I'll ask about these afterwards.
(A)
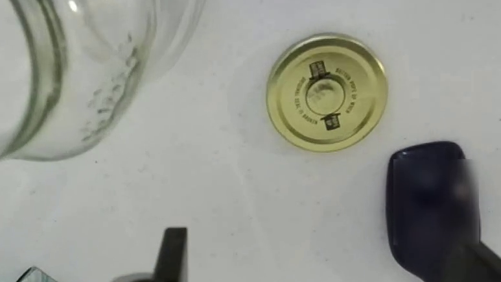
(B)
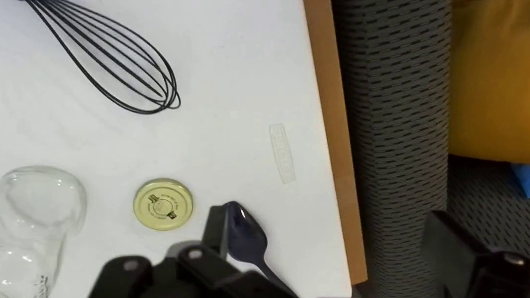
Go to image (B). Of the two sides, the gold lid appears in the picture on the left.
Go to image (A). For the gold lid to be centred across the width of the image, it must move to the left.
